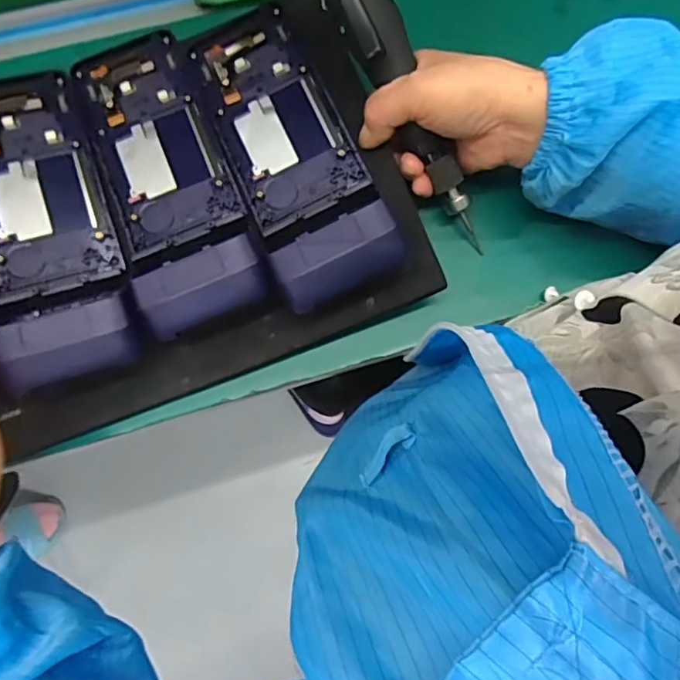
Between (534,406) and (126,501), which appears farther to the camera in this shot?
(126,501)

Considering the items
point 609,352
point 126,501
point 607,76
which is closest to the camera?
point 609,352

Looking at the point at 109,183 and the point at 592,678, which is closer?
the point at 592,678

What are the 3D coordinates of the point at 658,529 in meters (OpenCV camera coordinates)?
(0.083, 0.049, 0.144)

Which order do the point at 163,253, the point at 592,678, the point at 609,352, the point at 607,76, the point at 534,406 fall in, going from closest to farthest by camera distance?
the point at 592,678 < the point at 534,406 < the point at 609,352 < the point at 607,76 < the point at 163,253

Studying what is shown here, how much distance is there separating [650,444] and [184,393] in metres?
0.282

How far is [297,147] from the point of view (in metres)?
0.387

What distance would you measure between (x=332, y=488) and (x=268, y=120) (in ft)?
0.850

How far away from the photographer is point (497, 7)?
18.26 inches

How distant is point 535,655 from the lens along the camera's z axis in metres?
0.122

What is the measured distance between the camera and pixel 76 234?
0.383 m

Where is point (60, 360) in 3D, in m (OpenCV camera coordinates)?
(-0.161, 0.012, 0.327)

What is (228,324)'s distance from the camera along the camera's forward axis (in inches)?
15.01

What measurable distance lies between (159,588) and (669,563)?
42.56 inches

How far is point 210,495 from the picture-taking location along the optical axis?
1120 mm

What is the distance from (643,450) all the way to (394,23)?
29.7 centimetres

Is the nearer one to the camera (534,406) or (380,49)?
(534,406)

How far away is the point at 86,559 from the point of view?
1.029 meters

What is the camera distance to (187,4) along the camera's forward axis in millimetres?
447

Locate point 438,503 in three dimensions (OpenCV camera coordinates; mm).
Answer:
(37, 62, 210)

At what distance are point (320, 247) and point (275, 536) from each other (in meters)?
0.918

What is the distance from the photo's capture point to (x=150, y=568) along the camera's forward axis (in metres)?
1.055

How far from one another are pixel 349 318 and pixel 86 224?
0.190 meters
